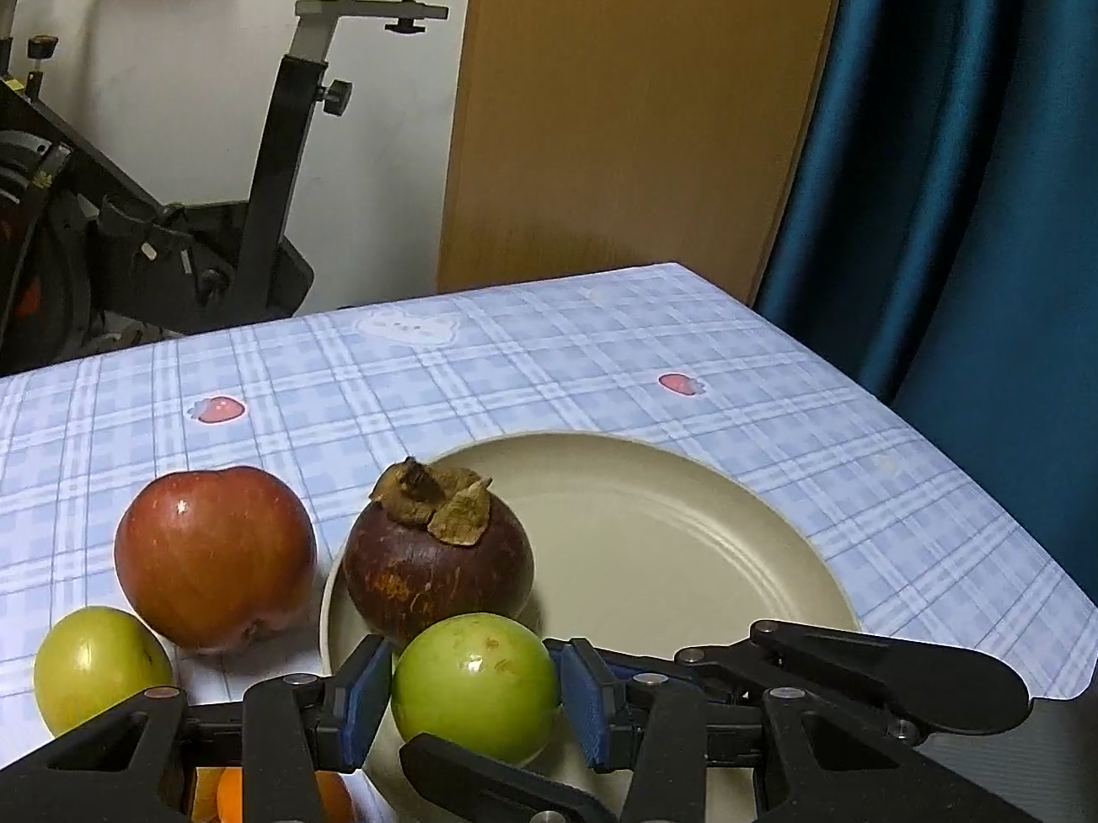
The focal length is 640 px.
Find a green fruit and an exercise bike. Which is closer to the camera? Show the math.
Green fruit: pixel (476, 680), depth: about 14.0 cm
Exercise bike: pixel (69, 262), depth: about 87.5 cm
Depths: 14.0 < 87.5
Closer: green fruit
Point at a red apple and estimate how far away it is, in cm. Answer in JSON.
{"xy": [214, 551], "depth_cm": 17.8}
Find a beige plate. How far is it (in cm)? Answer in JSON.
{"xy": [654, 555], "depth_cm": 26.0}
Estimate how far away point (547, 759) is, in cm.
19.1
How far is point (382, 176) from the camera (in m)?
1.100
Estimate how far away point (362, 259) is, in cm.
121.1
